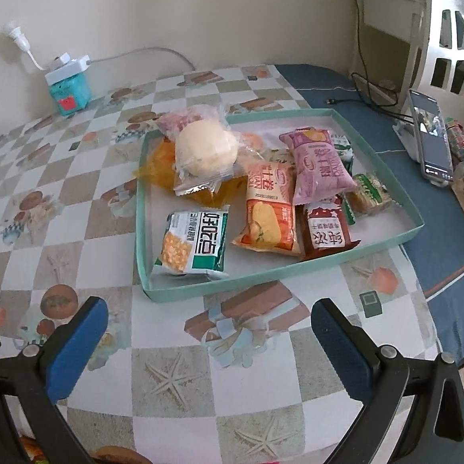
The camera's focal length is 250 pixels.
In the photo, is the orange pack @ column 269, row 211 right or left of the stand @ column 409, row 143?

left

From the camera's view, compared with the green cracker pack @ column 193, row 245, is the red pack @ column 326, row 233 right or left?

right

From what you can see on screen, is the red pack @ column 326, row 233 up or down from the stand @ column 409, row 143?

down

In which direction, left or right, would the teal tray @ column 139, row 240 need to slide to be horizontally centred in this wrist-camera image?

right

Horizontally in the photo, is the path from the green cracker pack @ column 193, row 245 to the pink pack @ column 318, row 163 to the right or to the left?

right

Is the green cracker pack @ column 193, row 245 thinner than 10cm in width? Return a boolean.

True

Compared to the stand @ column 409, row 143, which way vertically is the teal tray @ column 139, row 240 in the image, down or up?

down

